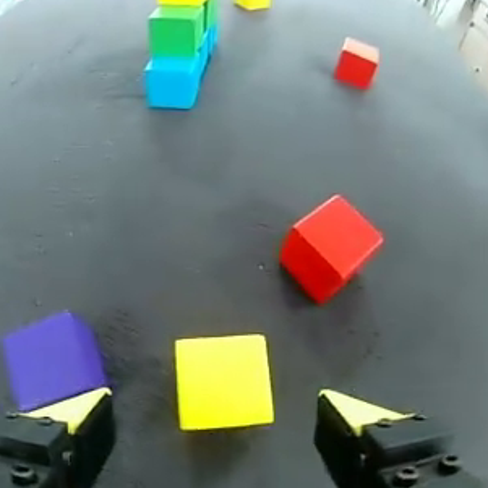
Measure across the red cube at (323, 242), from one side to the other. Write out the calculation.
Real span ~ 3.1 cm
Edge pixels: (301, 220), (354, 273)
Span in the image = sqrt((354 - 301)**2 + (273 - 220)**2) = 75 px
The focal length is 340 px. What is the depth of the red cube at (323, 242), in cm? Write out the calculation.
Depth = focal length * real span / span in the image = 340 * 3.1 / 75 = 14.1 cm
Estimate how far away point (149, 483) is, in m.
0.115
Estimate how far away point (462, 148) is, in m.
0.215
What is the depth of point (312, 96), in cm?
22.4
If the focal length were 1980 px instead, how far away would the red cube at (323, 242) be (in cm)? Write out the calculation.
Depth = focal length * real span / span in the image = 1980 * 3.1 / 75 = 81.8 cm
